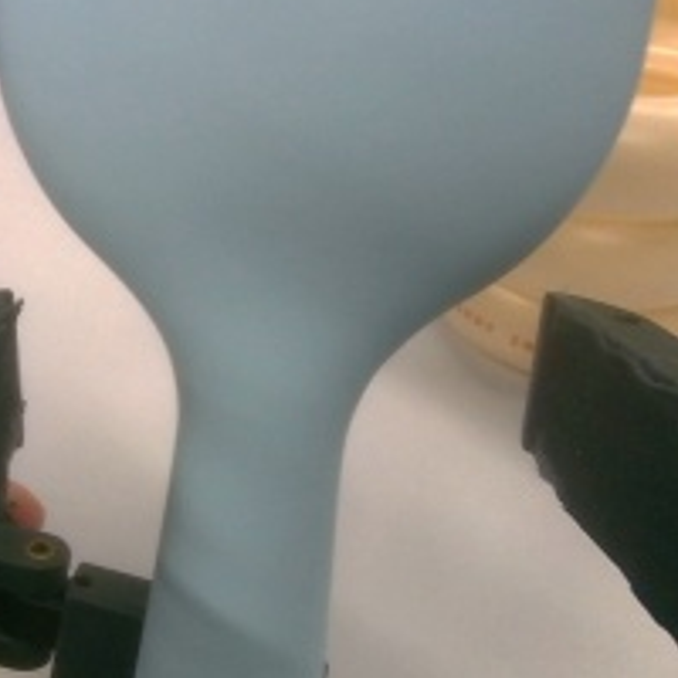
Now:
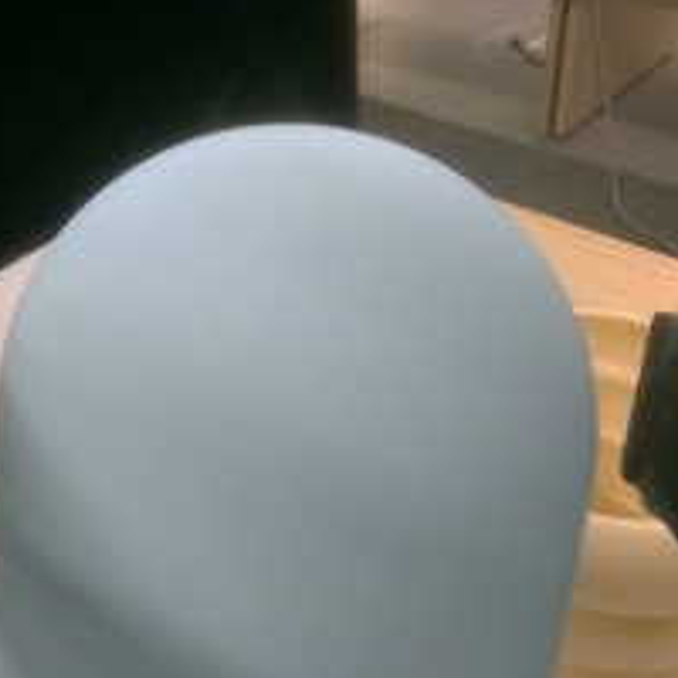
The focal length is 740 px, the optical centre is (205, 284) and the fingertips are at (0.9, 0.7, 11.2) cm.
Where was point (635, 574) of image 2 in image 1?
[667, 169]
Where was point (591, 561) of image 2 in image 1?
[626, 155]
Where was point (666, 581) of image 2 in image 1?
out of view
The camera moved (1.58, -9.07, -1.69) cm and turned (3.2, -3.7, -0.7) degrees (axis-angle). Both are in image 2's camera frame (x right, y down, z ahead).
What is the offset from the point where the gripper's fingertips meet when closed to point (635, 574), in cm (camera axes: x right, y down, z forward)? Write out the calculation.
In image 1: (667, 169)
Lens distortion: small
With the camera's turn undone = (667, 169) rotated by (-3.2, 3.7, 0.7) degrees = (734, 213)
Parallax in y = 213 - 574 = -361 px
Pixels from centre = 213 - 284 = -71 px
Depth = (focal length * move down - pixels from centre * move ahead) / parallax = (740 * (-9.07) - (-71) * (-1.69)) / (-361) = (-6711.8 - 119.99) / (-361) = -6831.79 / (-361) = 18.9 cm
Right of the camera: about 11.1 cm
Down from the camera: about 7.5 cm
From the fingertips = (right, down, depth) - fingertips = (11.1, 7.5, 18.9) - (0.9, 0.7, 11.2) = (10.2, 6.8, 7.7) cm
Would closing now pinch that exact spot? no
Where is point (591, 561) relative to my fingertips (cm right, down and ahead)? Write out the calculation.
In image 1: (626, 155)
Lens distortion: small
With the camera's turn undone = (626, 155) rotated by (-3.2, 3.7, 0.7) degrees = (689, 199)
Parallax in y = 199 - 561 = -362 px
Pixels from centre = 199 - 284 = -85 px
Depth = (focal length * move down - pixels from centre * move ahead) / parallax = (740 * (-9.07) - (-85) * (-1.69)) / (-362) = (-6711.8 - 143.65) / (-362) = -6855.45 / (-362) = 18.9 cm
Right of the camera = (x - centre x) * depth / focal length = (591 - 205) * 18.9 / 740 = 9.9 cm
Down from the camera = (y - centre y) * depth / focal length = (561 - 284) * 18.9 / 740 = 7.1 cm
From the fingertips = (right, down, depth) - fingertips = (9.9, 7.1, 18.9) - (0.9, 0.7, 11.2) = (9.0, 6.4, 7.7) cm
Would closing now pinch that exact spot? no
